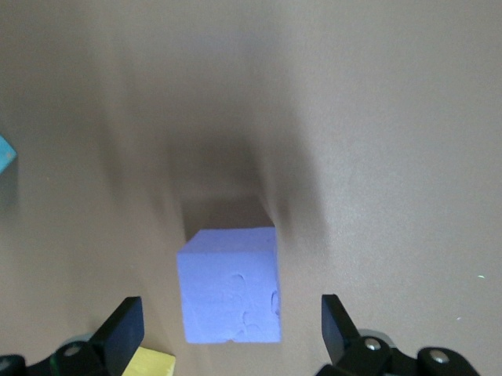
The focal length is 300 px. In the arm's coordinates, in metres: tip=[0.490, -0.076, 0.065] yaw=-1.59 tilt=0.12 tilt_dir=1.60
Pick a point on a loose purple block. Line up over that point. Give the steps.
Loose purple block: at (230, 294)
Spot straight below the gripper: (235, 292)
Error right in the picture: about -0.002 m
Error up in the picture: about -0.002 m
Picture right, in the arm's axes = (cos(yaw), sin(yaw)) = (cos(-1.59), sin(-1.59)) = (-0.019, -1.000)
Picture up, in the arm's axes = (-sin(yaw), cos(yaw)) = (1.000, -0.019)
Move = error right * picture right + error up * picture up = -0.002 * (-0.019, -1.000) + (-0.002) * (1.000, -0.019) = (-0.002, 0.002) m
Target = tip + move = (0.490, -0.076) + (-0.002, 0.002) = (0.488, -0.074) m
Length of the move = sqrt((-0.002)^2 + 0.002^2) = 0.003 m
Lined up to begin with (within 0.02 m)? 0.003 < 0.02, so yes
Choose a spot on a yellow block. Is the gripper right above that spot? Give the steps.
Yellow block: at (150, 364)
Spot straight below the gripper: (235, 292)
Error right in the picture: about -0.074 m
Error up in the picture: about -0.081 m
Picture right, in the arm's axes = (cos(yaw), sin(yaw)) = (cos(-1.59), sin(-1.59)) = (-0.019, -1.000)
Picture up, in the arm's axes = (-sin(yaw), cos(yaw)) = (1.000, -0.019)
Move = error right * picture right + error up * picture up = -0.074 * (-0.019, -1.000) + (-0.081) * (1.000, -0.019) = (-0.080, 0.076) m
Target = tip + move = (0.490, -0.076) + (-0.080, 0.076) = (0.410, 0.000) m
Length of the move = sqrt((-0.080)^2 + 0.076^2) = 0.110 m
Lined up (within 0.02 m)? 0.110 >= 0.02, so no
